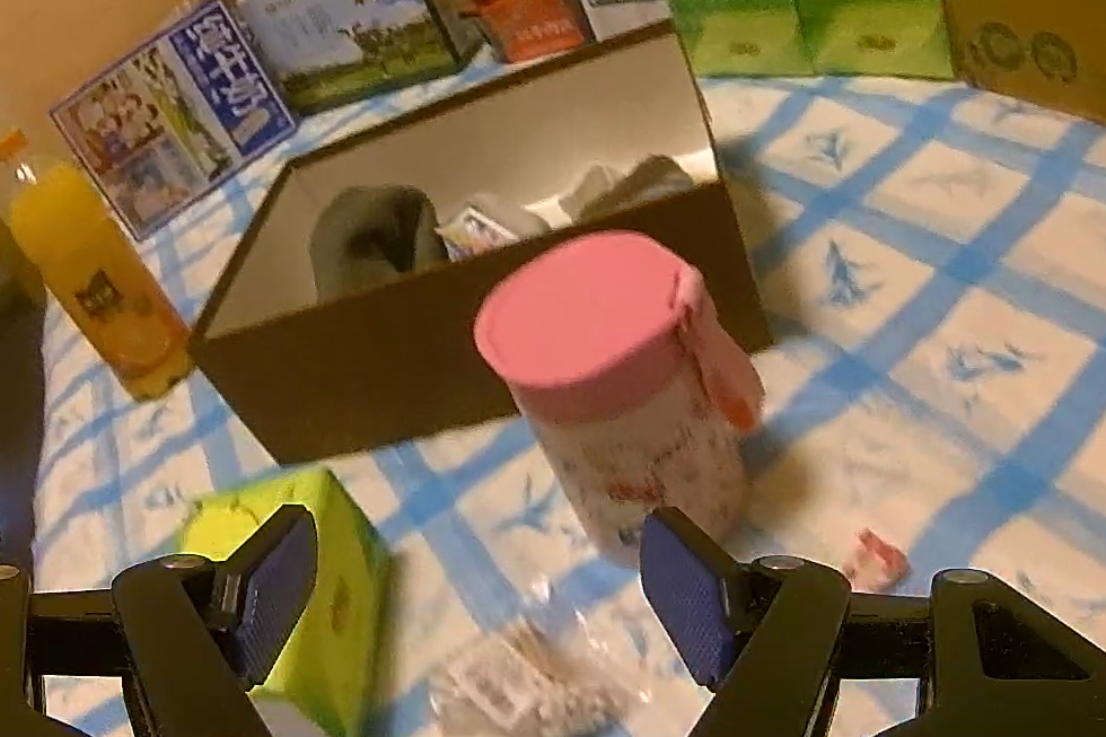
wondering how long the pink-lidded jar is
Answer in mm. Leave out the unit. 157
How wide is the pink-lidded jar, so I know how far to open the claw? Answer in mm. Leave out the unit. 92
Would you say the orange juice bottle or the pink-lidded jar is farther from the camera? orange juice bottle
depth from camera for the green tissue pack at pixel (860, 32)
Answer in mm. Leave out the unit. 613
